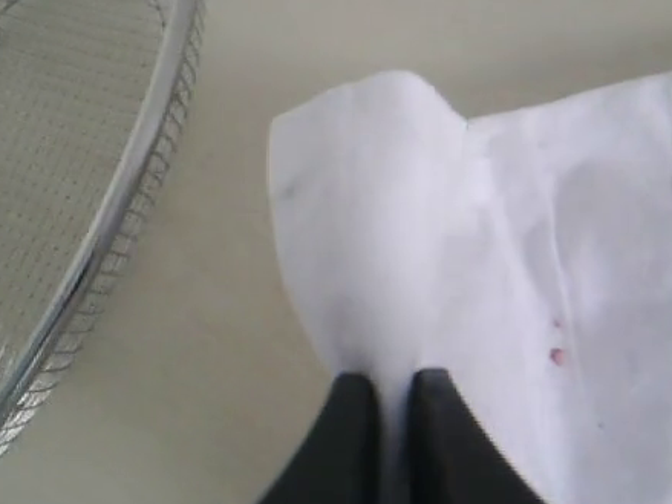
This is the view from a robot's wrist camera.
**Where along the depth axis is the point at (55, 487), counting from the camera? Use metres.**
0.266 metres, roughly.

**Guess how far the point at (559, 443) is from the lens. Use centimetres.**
Depth: 19.5 centimetres.

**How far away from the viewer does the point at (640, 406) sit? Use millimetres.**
193 millimetres.

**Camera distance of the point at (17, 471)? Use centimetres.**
The depth is 27.4 centimetres.

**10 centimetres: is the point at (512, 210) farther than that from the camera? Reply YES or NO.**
YES

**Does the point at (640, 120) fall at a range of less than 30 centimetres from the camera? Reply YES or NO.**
YES

